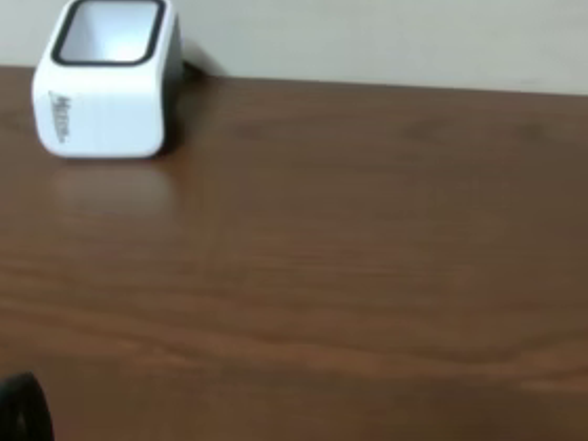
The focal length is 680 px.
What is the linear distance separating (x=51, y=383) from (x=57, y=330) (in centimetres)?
3.5

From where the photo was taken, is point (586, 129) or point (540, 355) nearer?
point (540, 355)

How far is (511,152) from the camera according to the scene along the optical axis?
484 millimetres

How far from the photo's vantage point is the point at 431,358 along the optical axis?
1.060ft

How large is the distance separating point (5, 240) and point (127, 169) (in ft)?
0.314

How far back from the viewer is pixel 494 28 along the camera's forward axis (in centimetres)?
54.5

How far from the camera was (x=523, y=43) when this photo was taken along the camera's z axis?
547 mm

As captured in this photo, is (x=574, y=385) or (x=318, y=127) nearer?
(x=574, y=385)

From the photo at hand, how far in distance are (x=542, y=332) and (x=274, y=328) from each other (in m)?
0.134

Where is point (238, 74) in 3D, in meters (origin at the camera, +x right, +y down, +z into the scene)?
(-0.048, -0.131, 0.615)

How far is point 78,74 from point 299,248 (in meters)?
0.196

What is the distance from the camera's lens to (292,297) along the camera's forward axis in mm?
365

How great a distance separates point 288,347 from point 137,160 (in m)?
0.215

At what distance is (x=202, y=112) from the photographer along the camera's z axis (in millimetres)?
553

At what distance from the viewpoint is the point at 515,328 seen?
0.335m

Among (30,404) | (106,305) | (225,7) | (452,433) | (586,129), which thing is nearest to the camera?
(30,404)

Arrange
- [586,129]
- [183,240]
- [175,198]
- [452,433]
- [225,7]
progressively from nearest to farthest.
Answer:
1. [452,433]
2. [183,240]
3. [175,198]
4. [586,129]
5. [225,7]

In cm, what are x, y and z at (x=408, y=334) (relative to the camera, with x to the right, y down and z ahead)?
(5.8, 5.6, 33.7)

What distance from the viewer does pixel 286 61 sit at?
598 millimetres

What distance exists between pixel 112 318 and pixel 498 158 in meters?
0.280

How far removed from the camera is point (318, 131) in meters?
0.519

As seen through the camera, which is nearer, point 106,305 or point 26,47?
point 106,305

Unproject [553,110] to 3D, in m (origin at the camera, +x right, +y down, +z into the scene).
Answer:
(0.215, -0.091, 0.537)
